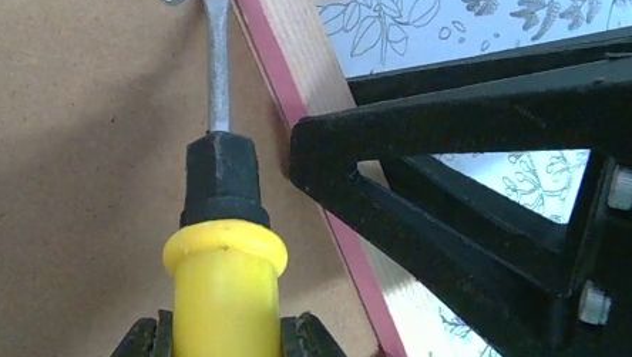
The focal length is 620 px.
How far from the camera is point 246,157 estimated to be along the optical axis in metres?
0.102

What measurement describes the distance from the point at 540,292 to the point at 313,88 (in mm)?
61

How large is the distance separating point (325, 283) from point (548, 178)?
0.118 metres

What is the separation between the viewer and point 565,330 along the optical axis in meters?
0.115

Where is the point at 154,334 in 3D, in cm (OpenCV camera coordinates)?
(-2.2, 2.2, 8.4)

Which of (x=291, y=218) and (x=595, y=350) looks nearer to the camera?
(x=595, y=350)

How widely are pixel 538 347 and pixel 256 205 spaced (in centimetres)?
5.7

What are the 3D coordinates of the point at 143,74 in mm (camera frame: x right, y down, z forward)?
(-36, -21, 122)

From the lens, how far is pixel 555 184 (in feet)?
0.788

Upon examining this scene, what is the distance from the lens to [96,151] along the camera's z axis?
0.376 feet

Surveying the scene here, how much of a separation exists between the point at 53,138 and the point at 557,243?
0.104 meters

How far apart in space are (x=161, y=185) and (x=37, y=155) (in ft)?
0.089

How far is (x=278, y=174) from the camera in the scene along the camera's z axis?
0.145 meters

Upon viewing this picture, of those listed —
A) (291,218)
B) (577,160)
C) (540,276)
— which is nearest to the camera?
(540,276)

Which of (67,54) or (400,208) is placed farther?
(400,208)

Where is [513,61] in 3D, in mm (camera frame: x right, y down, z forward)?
(41, -25, 137)

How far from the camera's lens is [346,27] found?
17.7 centimetres

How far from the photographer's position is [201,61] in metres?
0.133

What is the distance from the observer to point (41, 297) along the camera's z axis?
0.108 metres

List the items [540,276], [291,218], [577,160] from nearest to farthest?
[540,276] → [291,218] → [577,160]

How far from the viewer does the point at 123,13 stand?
0.387 ft

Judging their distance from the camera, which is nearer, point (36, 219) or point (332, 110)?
point (36, 219)

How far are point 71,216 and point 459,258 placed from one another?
74mm
